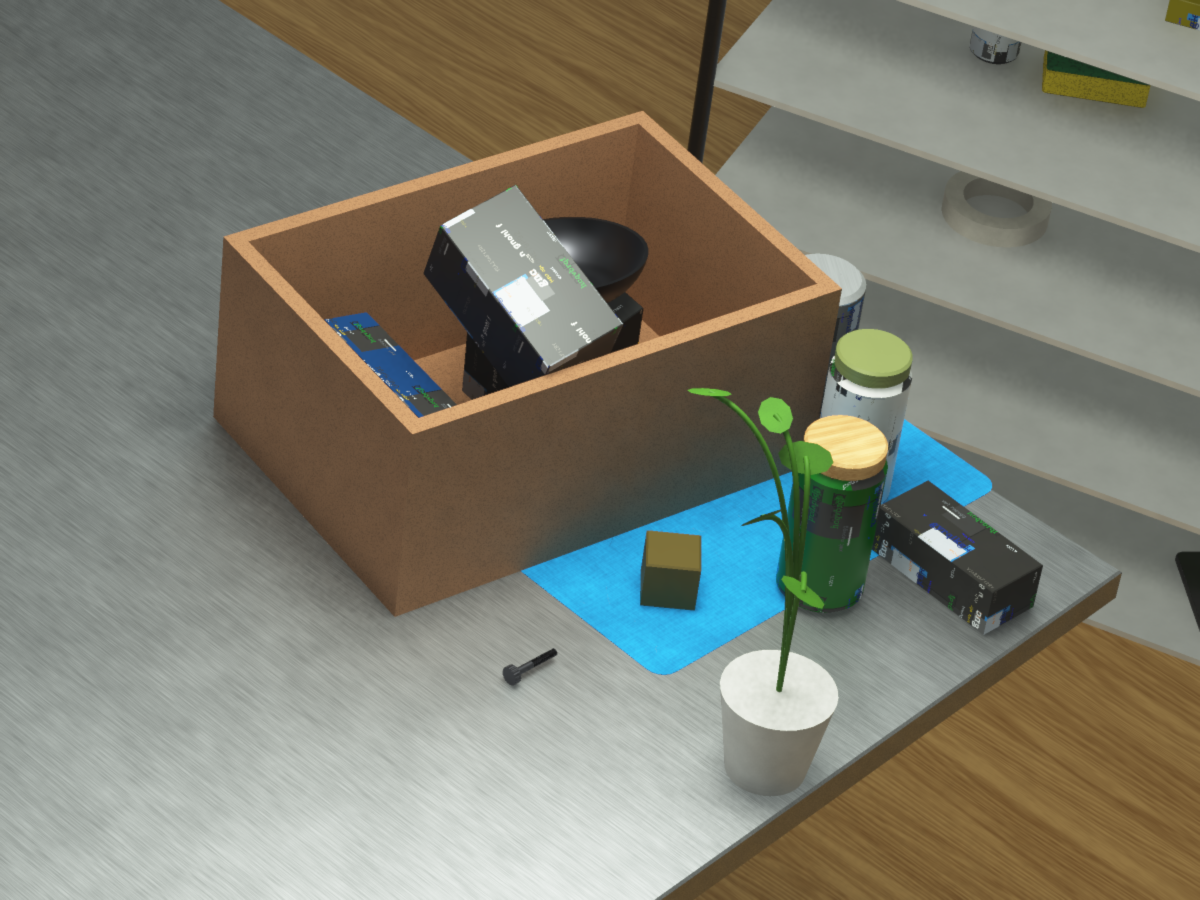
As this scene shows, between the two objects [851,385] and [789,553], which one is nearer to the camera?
[789,553]

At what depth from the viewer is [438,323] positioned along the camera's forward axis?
3033 millimetres

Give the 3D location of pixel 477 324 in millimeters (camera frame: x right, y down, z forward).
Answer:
(-89, -91, 2823)

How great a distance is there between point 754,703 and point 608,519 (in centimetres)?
27.2

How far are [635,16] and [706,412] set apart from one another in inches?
87.58

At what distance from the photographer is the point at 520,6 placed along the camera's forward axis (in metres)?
5.03

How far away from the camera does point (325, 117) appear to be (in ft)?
10.81

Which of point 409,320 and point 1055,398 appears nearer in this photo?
point 409,320

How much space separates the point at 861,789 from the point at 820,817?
0.06 meters

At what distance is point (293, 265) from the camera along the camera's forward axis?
2900 mm

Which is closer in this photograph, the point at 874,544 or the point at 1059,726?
the point at 874,544

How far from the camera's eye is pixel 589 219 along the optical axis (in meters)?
2.97

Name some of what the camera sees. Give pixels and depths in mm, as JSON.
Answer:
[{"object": "bolt", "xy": [516, 672], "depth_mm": 2757}, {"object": "box", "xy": [956, 557], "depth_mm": 2862}]

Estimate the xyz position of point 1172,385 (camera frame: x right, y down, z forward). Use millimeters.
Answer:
(586, -66, 3970)

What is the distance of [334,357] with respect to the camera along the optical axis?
2.77 m

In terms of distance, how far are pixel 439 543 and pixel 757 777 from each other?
29.3cm

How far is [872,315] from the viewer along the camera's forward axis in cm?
428.6

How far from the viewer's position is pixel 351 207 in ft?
9.53
